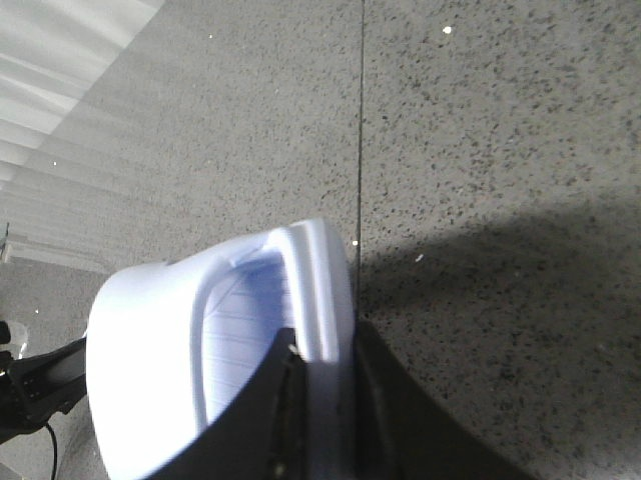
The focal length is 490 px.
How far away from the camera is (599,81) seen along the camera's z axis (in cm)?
20.7

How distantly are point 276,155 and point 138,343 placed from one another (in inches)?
10.10

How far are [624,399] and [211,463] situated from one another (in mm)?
163

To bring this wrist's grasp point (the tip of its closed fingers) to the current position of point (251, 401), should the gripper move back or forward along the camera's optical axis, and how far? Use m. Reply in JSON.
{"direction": "back", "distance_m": 0.035}

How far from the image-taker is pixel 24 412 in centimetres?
38.6

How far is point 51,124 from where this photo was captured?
1.044 metres

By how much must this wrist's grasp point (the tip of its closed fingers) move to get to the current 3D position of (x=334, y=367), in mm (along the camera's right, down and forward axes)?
(0, -4, -18)

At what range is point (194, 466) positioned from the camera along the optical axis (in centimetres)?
6.4

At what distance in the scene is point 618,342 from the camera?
17.7 cm

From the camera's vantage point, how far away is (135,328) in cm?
13.7

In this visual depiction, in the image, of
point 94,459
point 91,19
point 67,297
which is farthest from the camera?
point 91,19

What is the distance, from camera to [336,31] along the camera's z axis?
0.360m

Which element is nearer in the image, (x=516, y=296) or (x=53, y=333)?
(x=516, y=296)

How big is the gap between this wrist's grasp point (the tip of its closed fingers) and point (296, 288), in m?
0.021

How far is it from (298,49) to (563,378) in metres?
0.305

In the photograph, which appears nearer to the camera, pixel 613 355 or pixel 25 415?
pixel 613 355

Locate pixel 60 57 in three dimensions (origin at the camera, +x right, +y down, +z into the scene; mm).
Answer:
(-425, -283, 824)

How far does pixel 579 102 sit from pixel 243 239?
6.46 inches

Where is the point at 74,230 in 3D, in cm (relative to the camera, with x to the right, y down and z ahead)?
(-35.4, 0.3, 72.5)

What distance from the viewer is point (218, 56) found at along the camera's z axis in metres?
0.505

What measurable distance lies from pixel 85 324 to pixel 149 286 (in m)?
0.508

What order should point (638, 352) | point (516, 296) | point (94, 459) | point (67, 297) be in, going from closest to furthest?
point (638, 352), point (516, 296), point (94, 459), point (67, 297)

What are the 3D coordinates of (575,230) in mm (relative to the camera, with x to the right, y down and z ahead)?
(103, 1, 198)

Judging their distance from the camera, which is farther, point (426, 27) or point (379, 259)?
point (426, 27)

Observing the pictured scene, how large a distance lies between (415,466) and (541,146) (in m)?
0.190

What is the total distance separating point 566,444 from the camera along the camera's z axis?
0.181 m

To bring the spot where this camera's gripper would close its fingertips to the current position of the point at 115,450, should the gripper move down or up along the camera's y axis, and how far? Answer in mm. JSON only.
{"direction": "down", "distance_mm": 31}
